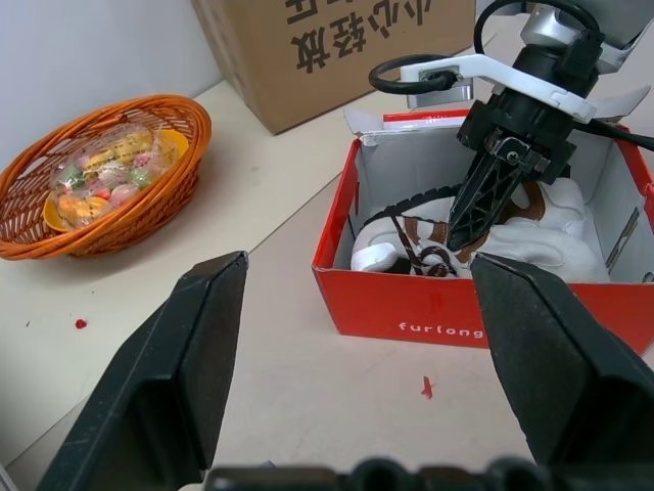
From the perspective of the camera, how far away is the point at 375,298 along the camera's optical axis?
10.42 inches

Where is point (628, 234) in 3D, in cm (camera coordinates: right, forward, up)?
(19.4, 25.6, 0.8)

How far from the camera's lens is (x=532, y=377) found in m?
0.074

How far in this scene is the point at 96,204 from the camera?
1.404 feet

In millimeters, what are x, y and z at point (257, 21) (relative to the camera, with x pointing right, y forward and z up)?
(-80, 450, 254)

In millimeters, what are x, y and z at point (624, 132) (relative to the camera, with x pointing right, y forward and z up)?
(199, 266, 77)

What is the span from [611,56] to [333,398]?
0.879 ft

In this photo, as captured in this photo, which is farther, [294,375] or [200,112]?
[200,112]

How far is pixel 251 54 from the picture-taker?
0.468 m

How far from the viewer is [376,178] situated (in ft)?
1.168

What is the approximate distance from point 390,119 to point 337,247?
0.129 meters

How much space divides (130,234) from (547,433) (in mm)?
429

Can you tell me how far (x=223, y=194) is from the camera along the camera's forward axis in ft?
1.558

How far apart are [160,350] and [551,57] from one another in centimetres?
25.6

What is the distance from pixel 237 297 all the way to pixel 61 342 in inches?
14.42

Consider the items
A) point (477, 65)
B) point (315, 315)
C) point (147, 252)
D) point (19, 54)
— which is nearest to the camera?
point (477, 65)

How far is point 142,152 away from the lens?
0.478 meters

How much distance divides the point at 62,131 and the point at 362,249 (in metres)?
0.478

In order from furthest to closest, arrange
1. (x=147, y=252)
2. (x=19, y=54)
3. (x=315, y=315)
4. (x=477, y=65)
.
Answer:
(x=19, y=54), (x=147, y=252), (x=315, y=315), (x=477, y=65)

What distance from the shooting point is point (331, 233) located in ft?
0.898

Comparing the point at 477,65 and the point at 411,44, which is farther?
the point at 411,44

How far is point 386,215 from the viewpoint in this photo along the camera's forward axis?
0.306m
